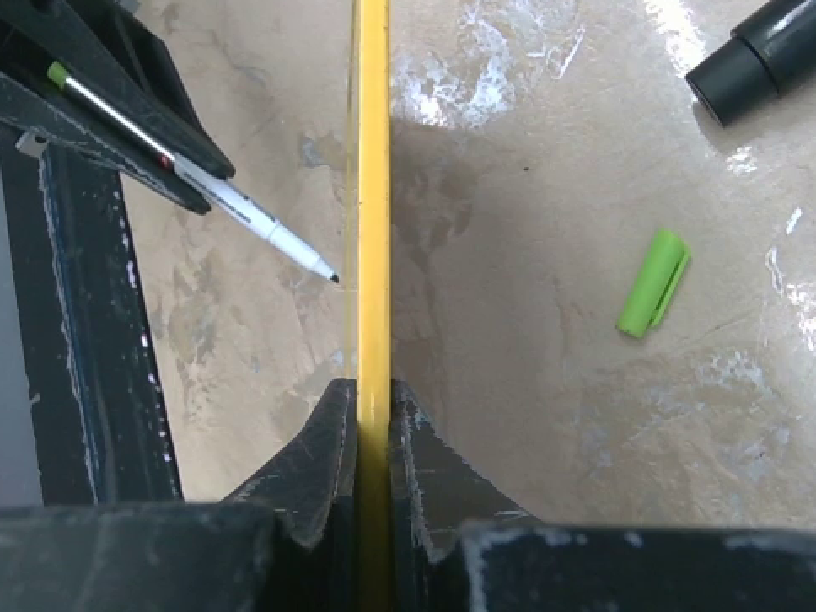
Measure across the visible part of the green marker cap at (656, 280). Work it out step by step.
Physical size ~ 4.1 cm
Edges: (632, 335), (677, 235)
Size in pixels = sqrt((677 - 632)**2 + (335 - 235)**2) = 110 px
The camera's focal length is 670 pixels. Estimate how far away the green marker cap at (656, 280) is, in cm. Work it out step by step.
Distance = focal length * physical size / size in pixels = 670 * 4.1 / 110 = 25.0 cm
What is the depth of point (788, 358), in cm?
23.3
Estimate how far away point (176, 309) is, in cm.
39.1
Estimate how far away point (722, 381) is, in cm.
24.3
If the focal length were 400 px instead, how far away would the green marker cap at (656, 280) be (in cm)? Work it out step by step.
Distance = focal length * physical size / size in pixels = 400 * 4.1 / 110 = 14.9 cm
